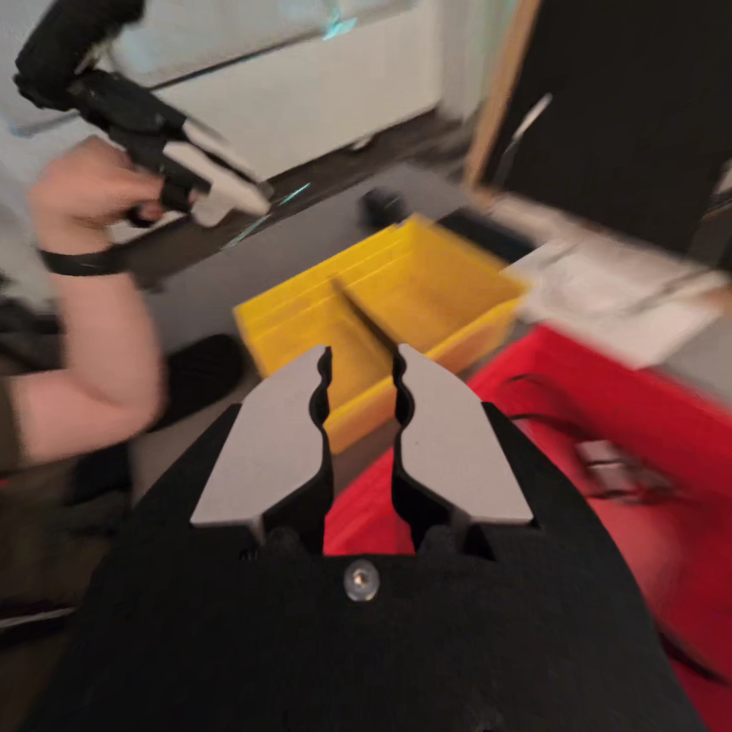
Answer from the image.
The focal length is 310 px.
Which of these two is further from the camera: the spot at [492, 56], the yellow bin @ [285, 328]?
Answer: That's the spot at [492, 56].
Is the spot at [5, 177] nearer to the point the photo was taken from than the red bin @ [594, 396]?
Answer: Nope
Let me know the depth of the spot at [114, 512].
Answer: It's 55.9 centimeters away.
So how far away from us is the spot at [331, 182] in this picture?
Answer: Approximately 248.5 centimeters.
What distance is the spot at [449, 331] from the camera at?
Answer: Somewhere near 43.6 centimeters.
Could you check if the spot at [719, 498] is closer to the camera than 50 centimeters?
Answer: Yep
